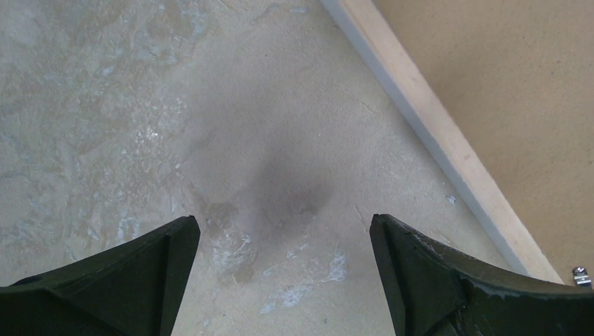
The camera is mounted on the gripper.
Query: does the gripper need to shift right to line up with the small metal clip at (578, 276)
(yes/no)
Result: Yes.
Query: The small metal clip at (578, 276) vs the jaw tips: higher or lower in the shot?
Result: The small metal clip at (578, 276) is lower in the shot.
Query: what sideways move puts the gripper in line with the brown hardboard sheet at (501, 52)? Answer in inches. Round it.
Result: 5 in right or so.
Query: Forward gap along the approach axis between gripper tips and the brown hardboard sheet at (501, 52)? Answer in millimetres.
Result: 91 mm.
